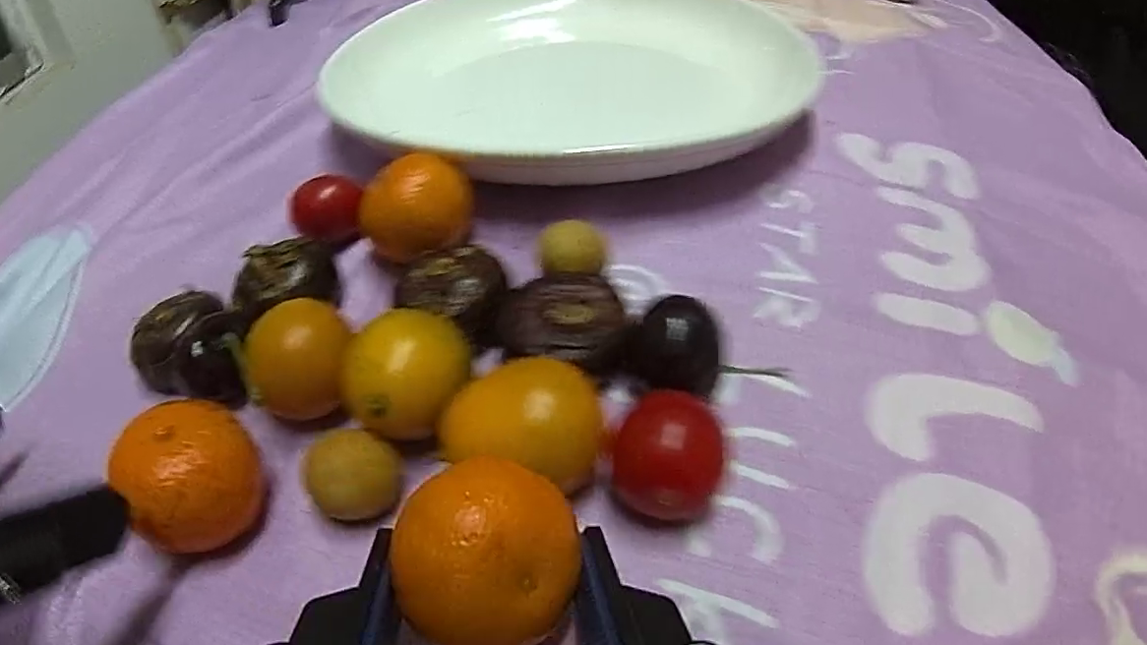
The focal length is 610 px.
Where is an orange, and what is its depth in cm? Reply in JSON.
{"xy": [488, 534], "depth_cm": 10.0}
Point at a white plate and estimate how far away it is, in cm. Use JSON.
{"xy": [537, 77], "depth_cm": 29.4}
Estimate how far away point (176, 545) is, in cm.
13.8
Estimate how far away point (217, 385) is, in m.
0.172
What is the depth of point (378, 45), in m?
0.311
